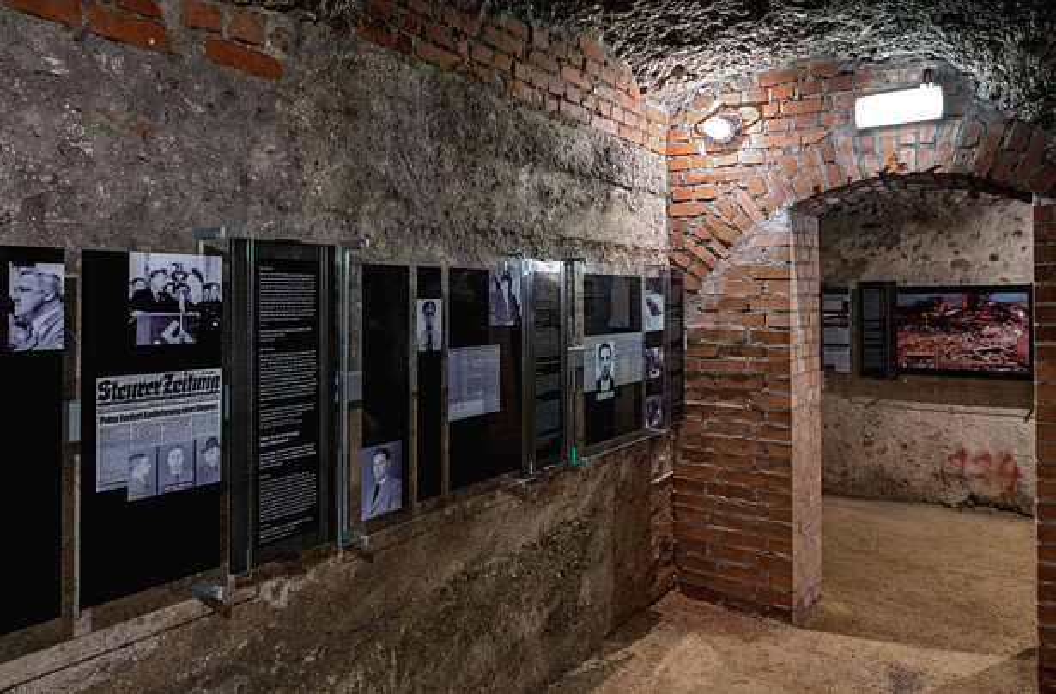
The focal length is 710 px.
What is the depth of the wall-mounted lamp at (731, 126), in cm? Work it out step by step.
Endpoints: (707, 140), (754, 105)
Actual span ≈ 32.9 cm
Span in pixels = √((754 - 707)² + (140 - 105)²) = 59 px
Distance from the camera = focal length × actual span / span in pixels = 710 × 32.9 / 59 = 395.9 cm
